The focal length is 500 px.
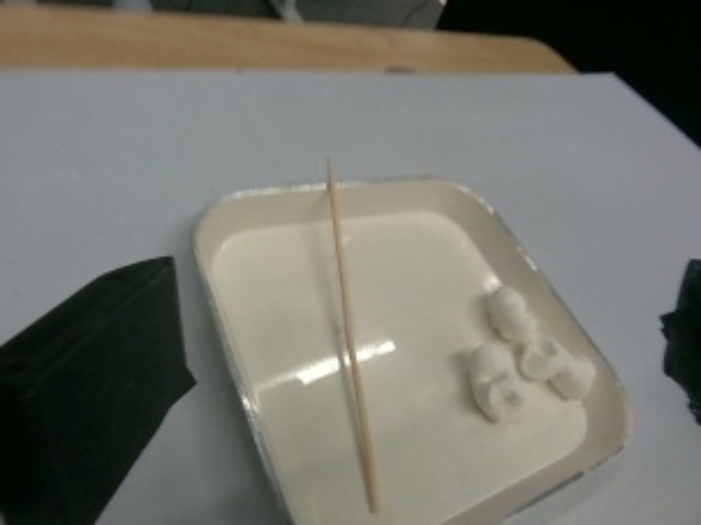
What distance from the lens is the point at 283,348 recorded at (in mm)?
194

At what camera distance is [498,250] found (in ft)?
0.824

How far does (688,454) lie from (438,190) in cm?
17.1

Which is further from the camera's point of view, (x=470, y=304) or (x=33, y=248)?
(x=470, y=304)

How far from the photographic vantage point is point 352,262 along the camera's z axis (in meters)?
0.232

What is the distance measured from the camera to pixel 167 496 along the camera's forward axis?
0.503ft

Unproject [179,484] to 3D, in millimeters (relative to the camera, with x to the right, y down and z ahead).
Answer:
(-52, 68, 156)

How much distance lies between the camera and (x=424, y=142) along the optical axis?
315 mm

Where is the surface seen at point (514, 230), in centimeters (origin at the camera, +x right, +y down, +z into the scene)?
(9.5, -1.9, 28.5)

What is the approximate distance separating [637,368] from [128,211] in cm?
25.1

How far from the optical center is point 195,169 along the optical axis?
0.796ft

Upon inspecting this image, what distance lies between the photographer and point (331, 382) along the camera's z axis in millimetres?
191

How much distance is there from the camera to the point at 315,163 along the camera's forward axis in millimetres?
271

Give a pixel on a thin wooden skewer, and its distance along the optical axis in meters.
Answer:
[345, 329], 0.206 meters

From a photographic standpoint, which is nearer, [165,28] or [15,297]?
[15,297]

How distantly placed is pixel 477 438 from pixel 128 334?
0.512ft

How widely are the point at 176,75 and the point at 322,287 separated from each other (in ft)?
0.519

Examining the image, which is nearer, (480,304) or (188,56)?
(480,304)
